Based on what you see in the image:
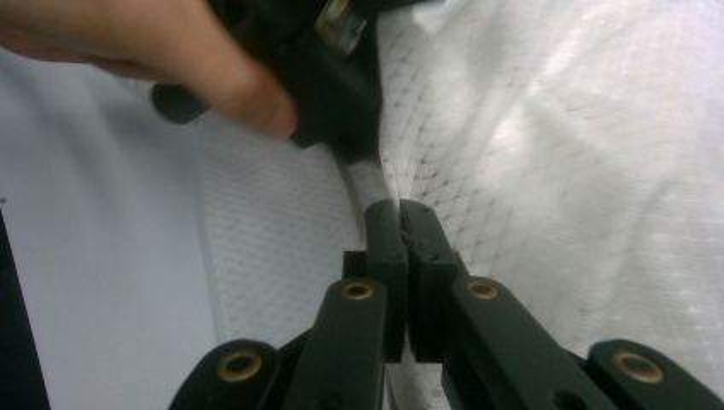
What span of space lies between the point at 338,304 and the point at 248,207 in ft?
0.530

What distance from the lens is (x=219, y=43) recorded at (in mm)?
119

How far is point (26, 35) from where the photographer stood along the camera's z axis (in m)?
0.133

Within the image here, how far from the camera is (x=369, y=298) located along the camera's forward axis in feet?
0.227

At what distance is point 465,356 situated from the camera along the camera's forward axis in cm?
6.7

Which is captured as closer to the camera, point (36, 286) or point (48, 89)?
point (36, 286)

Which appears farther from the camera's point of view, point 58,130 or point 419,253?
point 58,130

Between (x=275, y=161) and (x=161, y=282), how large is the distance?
0.307 ft

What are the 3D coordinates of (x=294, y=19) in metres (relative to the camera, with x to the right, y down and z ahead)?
(-0.022, -0.061, 0.122)

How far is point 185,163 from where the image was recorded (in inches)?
8.65

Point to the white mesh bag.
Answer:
(548, 154)

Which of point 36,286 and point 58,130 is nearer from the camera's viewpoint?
point 36,286

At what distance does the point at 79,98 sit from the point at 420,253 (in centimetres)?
25.1

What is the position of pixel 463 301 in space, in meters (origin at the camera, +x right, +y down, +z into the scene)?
(0.019, 0.018, 0.068)

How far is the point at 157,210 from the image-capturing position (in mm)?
206

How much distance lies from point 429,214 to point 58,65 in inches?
10.47

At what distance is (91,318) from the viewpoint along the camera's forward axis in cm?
18.0

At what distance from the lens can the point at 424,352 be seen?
0.081 metres
